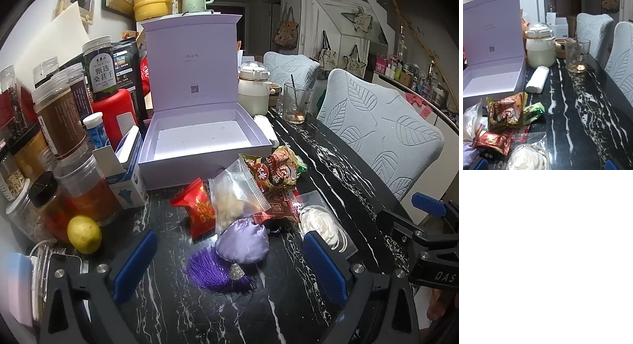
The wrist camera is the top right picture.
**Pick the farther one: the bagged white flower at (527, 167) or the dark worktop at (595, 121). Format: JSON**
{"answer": "dark worktop"}

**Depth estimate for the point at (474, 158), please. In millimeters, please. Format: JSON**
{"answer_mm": 189}

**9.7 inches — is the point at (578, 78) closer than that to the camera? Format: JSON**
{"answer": false}

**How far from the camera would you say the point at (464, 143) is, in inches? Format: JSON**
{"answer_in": 8.1}

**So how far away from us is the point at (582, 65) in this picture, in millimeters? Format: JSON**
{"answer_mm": 465}

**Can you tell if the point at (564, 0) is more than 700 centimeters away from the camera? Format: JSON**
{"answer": false}

